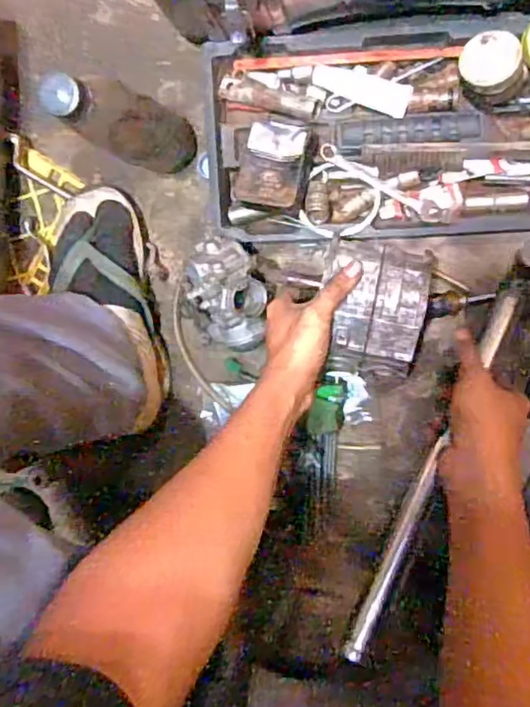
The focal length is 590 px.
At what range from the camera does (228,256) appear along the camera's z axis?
1.981 feet

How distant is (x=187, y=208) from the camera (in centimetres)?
68.5

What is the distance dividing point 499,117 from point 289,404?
379 millimetres

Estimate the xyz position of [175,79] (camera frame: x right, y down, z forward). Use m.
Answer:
(-0.103, -0.320, 0.684)

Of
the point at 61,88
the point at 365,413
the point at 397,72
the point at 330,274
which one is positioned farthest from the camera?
the point at 365,413

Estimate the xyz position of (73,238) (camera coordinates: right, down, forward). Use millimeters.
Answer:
(-199, -125, 649)

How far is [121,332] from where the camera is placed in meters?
0.610

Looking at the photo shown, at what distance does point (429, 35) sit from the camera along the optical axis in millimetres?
577

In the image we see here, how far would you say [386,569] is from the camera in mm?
446

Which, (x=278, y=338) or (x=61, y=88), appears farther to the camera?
(x=278, y=338)

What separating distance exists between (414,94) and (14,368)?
448 millimetres

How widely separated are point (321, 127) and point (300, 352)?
262 millimetres

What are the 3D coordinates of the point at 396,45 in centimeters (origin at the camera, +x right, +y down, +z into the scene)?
(13.8, -32.5, 58.8)

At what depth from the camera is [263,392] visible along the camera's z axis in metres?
0.490

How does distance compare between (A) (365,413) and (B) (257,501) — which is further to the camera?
(A) (365,413)

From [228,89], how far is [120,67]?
0.159 m

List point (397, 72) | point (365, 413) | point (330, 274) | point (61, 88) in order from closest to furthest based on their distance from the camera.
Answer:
point (61, 88), point (330, 274), point (397, 72), point (365, 413)

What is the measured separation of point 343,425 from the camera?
668 mm

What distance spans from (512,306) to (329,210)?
22.2 centimetres

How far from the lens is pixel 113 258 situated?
0.659 metres

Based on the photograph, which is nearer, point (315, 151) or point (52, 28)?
point (315, 151)

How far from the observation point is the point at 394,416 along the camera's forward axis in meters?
0.667

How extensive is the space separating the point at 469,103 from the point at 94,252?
419mm
